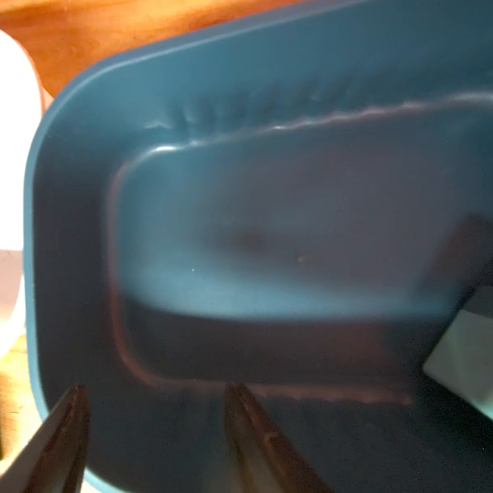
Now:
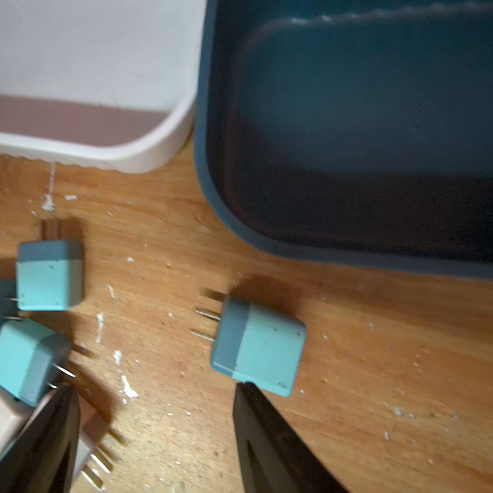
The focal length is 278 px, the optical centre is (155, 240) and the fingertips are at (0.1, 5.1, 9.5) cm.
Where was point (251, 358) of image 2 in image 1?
out of view
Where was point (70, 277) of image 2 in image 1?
out of view
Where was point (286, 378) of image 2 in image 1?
out of view
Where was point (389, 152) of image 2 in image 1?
[279, 285]
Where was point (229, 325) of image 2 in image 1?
out of view
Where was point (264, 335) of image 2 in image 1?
out of view
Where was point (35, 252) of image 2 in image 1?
out of view
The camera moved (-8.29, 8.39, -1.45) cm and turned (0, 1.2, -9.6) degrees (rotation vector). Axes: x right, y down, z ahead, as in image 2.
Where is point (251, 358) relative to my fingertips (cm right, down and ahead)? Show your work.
Match in image 1: out of view, so can't triangulate
Estimated depth ≈ 15.8 cm
Right of the camera ≈ 5.5 cm
Down from the camera ≈ 6.3 cm
Offset = (right, down, depth) − fingertips = (5.5, 6.3, 15.8) − (0.1, 5.1, 9.5) = (5.4, 1.2, 6.3) cm
Would closing now pinch that exact spot? no
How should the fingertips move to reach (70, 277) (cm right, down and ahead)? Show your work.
Match in image 1: out of view, so can't triangulate
Estimated depth ≈ 19.6 cm
Right of the camera = (x − centre x) × depth / focal length = (70 − 155) × 19.6 / 278 = -6.0 cm
Down from the camera = (y − centre y) × depth / focal length = (277 − 240) × 19.6 / 278 = 2.6 cm
Offset = (right, down, depth) − fingertips = (-6.0, 2.6, 19.6) − (0.1, 5.1, 9.5) = (-6.1, -2.5, 10.1) cm
Would closing now pinch that exact spot? no
